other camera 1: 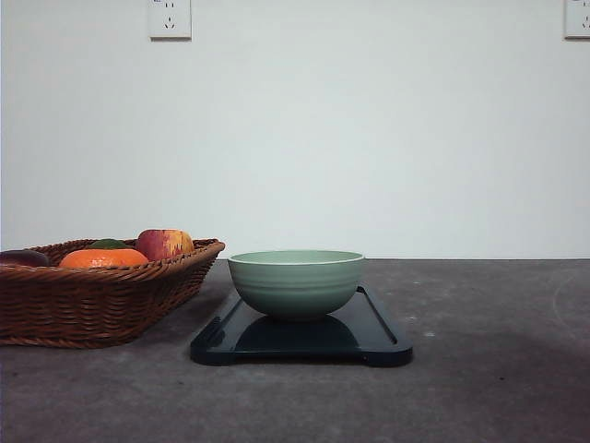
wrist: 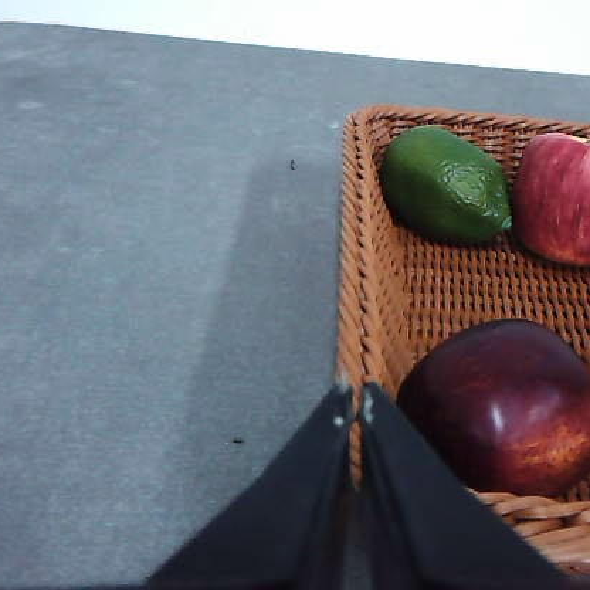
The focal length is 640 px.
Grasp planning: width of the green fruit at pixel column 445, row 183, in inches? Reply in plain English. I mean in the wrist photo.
The real width of the green fruit at pixel column 445, row 183 is roughly 3.2 in.
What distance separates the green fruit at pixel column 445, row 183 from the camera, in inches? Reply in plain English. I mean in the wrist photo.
From where the picture was taken, the green fruit at pixel column 445, row 183 is about 13.7 in away.
